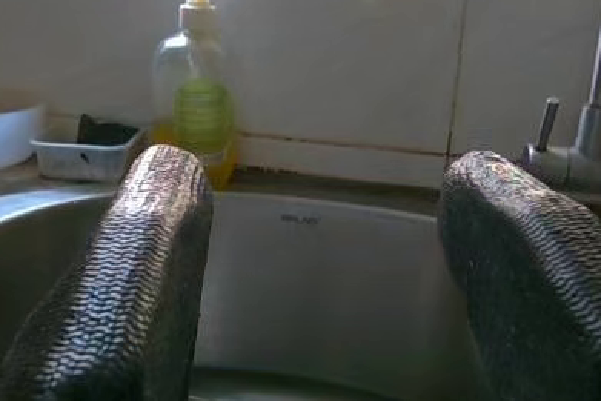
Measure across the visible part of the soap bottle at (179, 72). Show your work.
Physical size ≈ 6.3 cm
Endpoints: (152, 72), (225, 72)
Size in the image = 225 − 152 = 73 px
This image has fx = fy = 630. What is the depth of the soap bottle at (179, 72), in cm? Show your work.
Depth = focal length × physical size / size in the image = 630 × 6.3 / 73 = 54.4 cm
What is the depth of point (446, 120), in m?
0.537
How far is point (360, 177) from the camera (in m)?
0.560
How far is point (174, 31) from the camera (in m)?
0.563
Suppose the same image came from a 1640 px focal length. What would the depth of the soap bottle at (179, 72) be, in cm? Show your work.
Depth = focal length × physical size / size in the image = 1640 × 6.3 / 73 = 141.5 cm
